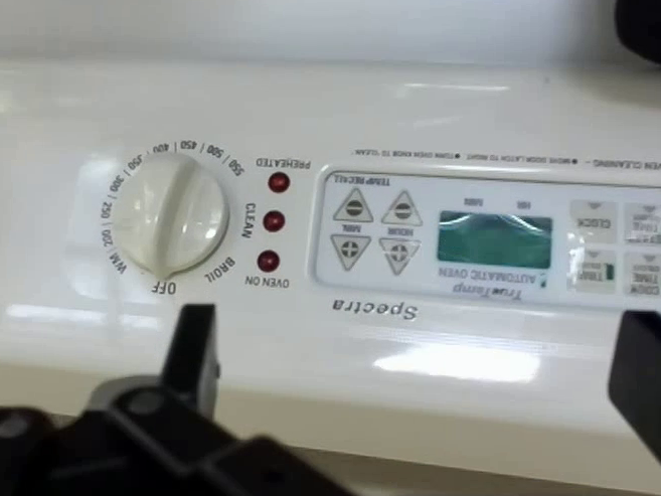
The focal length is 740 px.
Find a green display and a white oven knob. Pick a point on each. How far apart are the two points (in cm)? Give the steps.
Green display: pixel (495, 241), depth ~ 29.5 cm
White oven knob: pixel (172, 211), depth ~ 30.5 cm
Gap across the image ~ 13.1 cm
Depth gap = 30.5 - 29.5 = 1.0 cm
Distance = sqrt(gap across the image**2 + depth gap**2) = sqrt(13.1**2 + 1.0**2) = 13.1 cm
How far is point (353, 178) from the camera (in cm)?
31.3
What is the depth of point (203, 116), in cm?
33.1
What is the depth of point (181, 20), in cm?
44.6
